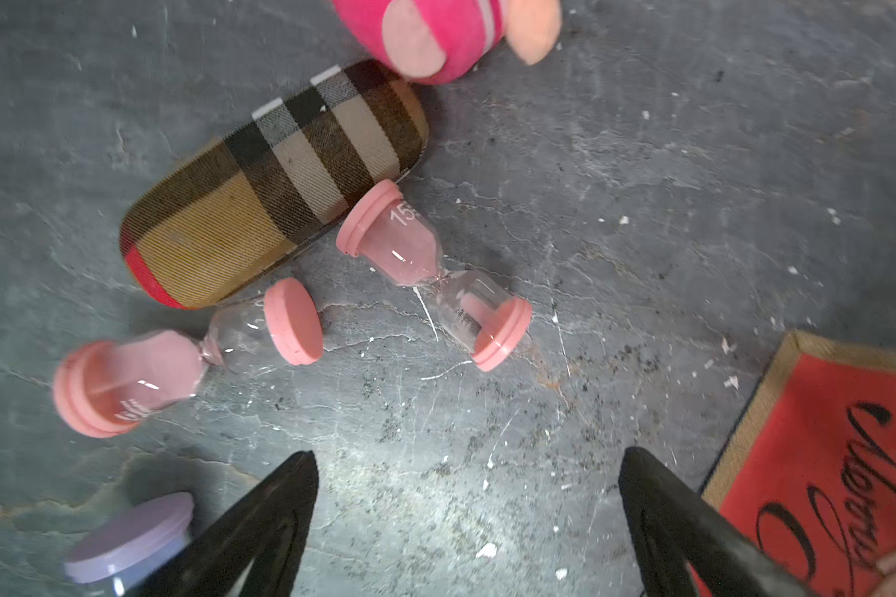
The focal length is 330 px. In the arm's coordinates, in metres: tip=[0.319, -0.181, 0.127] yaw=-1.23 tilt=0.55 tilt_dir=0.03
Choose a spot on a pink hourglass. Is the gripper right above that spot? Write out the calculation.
Pink hourglass: pixel (485, 316)
Going straight down, the gripper lands at: (436, 385)
Gap right in the image ≈ 0.024 m
Gap up in the image ≈ 0.039 m
Image right, in the arm's axes = (cos(yaw), sin(yaw)) = (cos(-1.23), sin(-1.23)) = (0.334, -0.942)
Image up, in the arm's axes = (-sin(yaw), cos(yaw)) = (0.942, 0.334)
Move = gap right * image right + gap up * image up = 0.024 * (0.334, -0.942) + 0.039 * (0.942, 0.334) = (0.045, -0.010) m
Goal = tip + move = (0.319, -0.181) + (0.045, -0.010) = (0.364, -0.191) m
Length of the move = sqrt(0.045^2 + (-0.010)^2) = 0.046 m
Lined up (within 0.02 m)? 0.046 >= 0.02, so no
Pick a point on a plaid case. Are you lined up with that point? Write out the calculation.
Plaid case: pixel (256, 197)
Going straight down, the gripper lands at: (436, 385)
Gap right in the image ≈ -0.088 m
Gap up in the image ≈ 0.093 m
Image right, in the arm's axes = (cos(yaw), sin(yaw)) = (cos(-1.23), sin(-1.23)) = (0.334, -0.942)
Image up, in the arm's axes = (-sin(yaw), cos(yaw)) = (0.942, 0.334)
Move = gap right * image right + gap up * image up = -0.088 * (0.334, -0.942) + 0.093 * (0.942, 0.334) = (0.058, 0.114) m
Goal = tip + move = (0.319, -0.181) + (0.058, 0.114) = (0.377, -0.067) m
Length of the move = sqrt(0.058^2 + 0.114^2) = 0.128 m
Lined up (within 0.02 m)? 0.128 >= 0.02, so no
